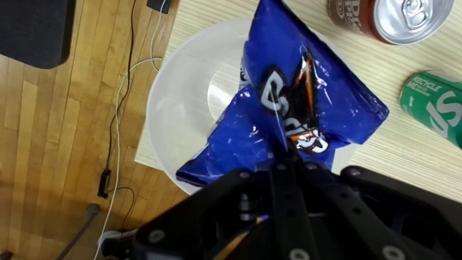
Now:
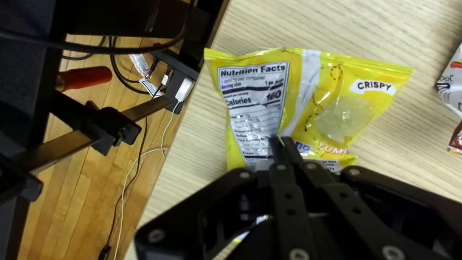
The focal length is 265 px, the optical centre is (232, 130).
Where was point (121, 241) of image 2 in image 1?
[120, 163]
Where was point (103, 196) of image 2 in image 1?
[95, 118]
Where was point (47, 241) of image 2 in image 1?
[43, 173]
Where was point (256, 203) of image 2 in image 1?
on the gripper
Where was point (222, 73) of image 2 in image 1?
out of view
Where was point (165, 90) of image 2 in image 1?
out of view
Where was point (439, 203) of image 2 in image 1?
on the gripper
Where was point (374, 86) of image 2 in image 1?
out of view
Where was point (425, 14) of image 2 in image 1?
out of view
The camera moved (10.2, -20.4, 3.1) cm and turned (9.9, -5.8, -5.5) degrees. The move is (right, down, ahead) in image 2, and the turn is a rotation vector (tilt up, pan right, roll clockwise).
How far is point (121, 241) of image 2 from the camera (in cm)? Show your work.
Same point in image 1: (120, 163)
Lens distortion: small
With the camera's turn undone = (120, 163) rotated by (-9.9, 5.8, 5.5) degrees = (143, 199)
Shift in y = 199 - 241 = -42 px
Pixels from centre = 199 - 130 = 69 px
Depth = (focal length * move down - pixels from centre * move ahead) / shift = (265 * (-20.4) - 69 * 3.1) / (-42) = (-5406 - 213.9) / (-42) = -5619.9 / (-42) = 133.8 cm
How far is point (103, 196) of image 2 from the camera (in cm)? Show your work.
Same point in image 1: (95, 118)
Lens distortion: small
With the camera's turn undone = (95, 118) rotated by (-9.9, 5.8, 5.5) degrees = (127, 152)
Shift in y = 152 - 196 = -44 px
Pixels from centre = 152 - 130 = 22 px
Depth = (focal length * move down - pixels from centre * move ahead) / shift = (265 * (-20.4) - 22 * 3.1) / (-44) = (-5406 - 68.2) / (-44) = -5474.2 / (-44) = 124.4 cm
